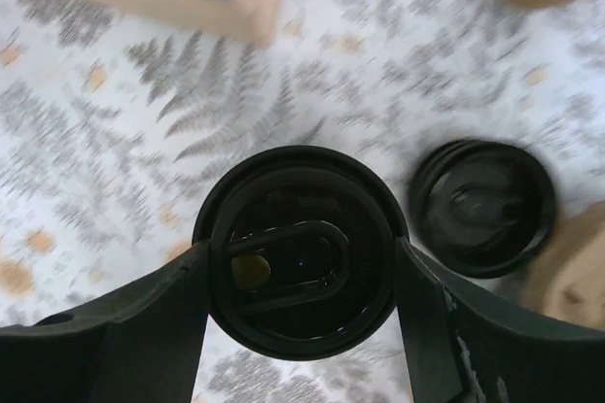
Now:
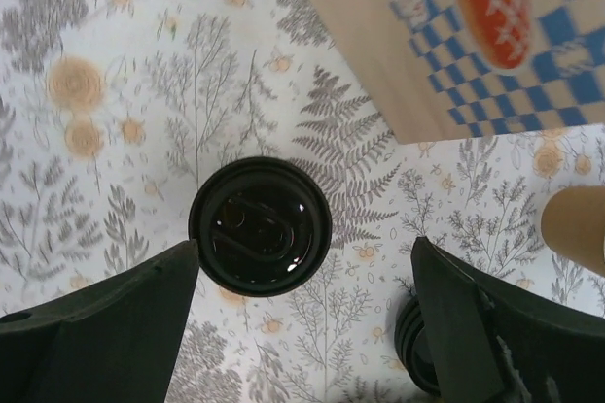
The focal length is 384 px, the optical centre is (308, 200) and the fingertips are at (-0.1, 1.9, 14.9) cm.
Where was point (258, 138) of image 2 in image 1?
[137, 159]
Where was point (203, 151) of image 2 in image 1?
[103, 212]
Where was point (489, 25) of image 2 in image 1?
out of view
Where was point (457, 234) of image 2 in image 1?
[409, 86]
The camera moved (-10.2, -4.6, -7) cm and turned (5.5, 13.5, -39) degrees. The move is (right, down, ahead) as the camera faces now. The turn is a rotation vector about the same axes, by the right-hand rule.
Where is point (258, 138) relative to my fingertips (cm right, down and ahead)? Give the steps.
In image 1: (137, 159)
Lens distortion: small
Without the rotation = (137, 159) rotated by (-5.5, -13.5, 39) degrees = (89, 50)
Disparity in x = 89 - 258 = -169 px
Pixels from centre = 89 - 308 = -219 px
Depth = (focal length * move right - pixels from centre * move ahead) / disparity = (384 * (-10.2) - (-219) * (-7)) / (-169) = (-3916.8 - 1533) / (-169) = -5449.8 / (-169) = 32.2 cm
Right of the camera = (x - centre x) * depth / focal length = (258 - 308) * 32.2 / 384 = -4.2 cm
Down from the camera = (y - centre y) * depth / focal length = (138 - 200) * 32.2 / 384 = -5.2 cm
Offset = (right, down, depth) - fingertips = (-4.2, -5.2, 32.2) - (-0.1, 1.9, 14.9) = (-4.1, -7.1, 17.3) cm
Between the fingers? no
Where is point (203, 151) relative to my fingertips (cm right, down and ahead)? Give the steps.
In image 1: (103, 212)
Lens distortion: small
Without the rotation = (103, 212) rotated by (-5.5, -13.5, 39) degrees = (12, 66)
Disparity in x = 12 - 203 = -191 px
Pixels from centre = 12 - 308 = -296 px
Depth = (focal length * move right - pixels from centre * move ahead) / disparity = (384 * (-10.2) - (-296) * (-7)) / (-191) = (-3916.8 - 2072) / (-191) = -5988.8 / (-191) = 31.4 cm
Right of the camera = (x - centre x) * depth / focal length = (203 - 308) * 31.4 / 384 = -8.6 cm
Down from the camera = (y - centre y) * depth / focal length = (151 - 200) * 31.4 / 384 = -4.0 cm
Offset = (right, down, depth) - fingertips = (-8.6, -4.0, 31.4) - (-0.1, 1.9, 14.9) = (-8.5, -5.9, 16.5) cm
Between the fingers? no
